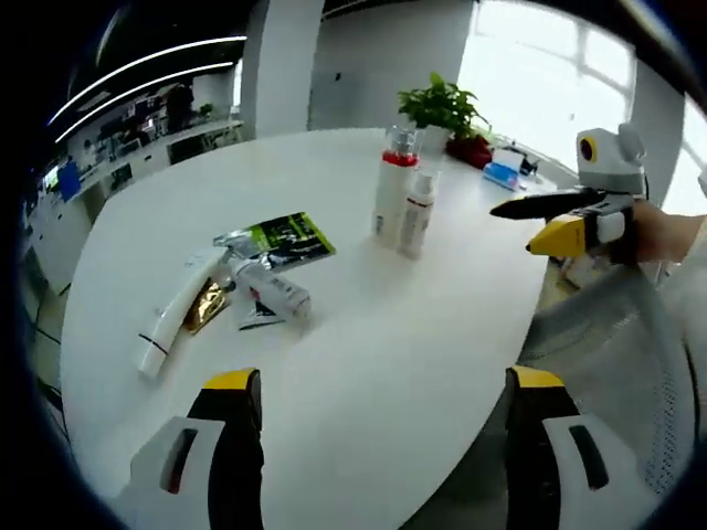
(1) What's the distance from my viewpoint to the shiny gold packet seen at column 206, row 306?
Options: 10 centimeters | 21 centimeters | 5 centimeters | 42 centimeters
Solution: 21 centimeters
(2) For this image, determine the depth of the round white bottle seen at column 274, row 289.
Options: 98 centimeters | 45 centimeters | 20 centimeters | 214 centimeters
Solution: 20 centimeters
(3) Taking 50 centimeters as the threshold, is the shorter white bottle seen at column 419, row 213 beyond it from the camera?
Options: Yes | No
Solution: No
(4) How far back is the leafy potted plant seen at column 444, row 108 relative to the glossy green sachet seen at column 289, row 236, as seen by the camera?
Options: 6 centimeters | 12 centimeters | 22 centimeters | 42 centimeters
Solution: 42 centimeters
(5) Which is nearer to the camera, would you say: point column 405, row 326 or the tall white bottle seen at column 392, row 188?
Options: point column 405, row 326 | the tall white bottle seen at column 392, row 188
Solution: point column 405, row 326
